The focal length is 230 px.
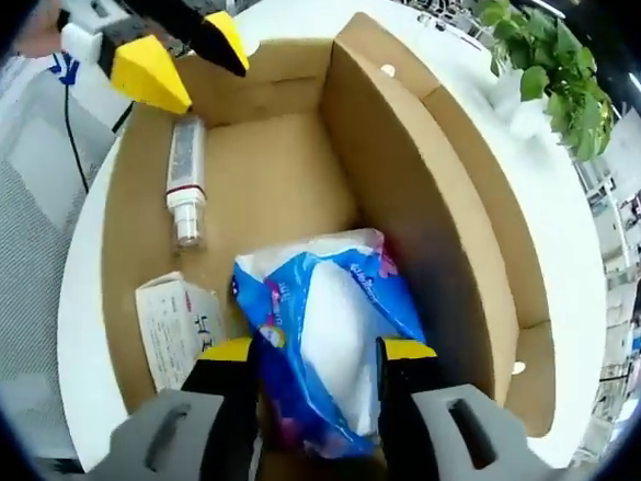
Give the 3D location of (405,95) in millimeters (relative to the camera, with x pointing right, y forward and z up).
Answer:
(78, 170, 131)

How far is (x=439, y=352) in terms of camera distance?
10.5 centimetres

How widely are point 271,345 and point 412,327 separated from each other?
7.1 centimetres

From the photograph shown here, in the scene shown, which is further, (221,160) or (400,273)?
(221,160)

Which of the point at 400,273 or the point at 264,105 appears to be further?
the point at 264,105

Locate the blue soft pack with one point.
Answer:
[331, 330]

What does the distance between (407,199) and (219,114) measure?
182mm

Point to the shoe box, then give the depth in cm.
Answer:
(294, 187), 18.3 cm

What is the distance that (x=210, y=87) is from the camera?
0.482ft

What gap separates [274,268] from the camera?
121 millimetres

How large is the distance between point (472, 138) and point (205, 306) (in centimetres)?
28.0

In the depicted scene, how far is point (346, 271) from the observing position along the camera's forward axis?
0.382 feet

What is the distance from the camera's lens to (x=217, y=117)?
0.598 feet

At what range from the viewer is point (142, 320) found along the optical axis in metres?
0.079

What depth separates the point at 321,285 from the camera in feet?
0.358

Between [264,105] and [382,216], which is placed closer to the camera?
[382,216]

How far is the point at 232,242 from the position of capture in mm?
161

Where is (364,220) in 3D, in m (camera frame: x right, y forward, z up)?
(0.034, 0.175, 0.015)

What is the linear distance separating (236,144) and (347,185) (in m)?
0.110
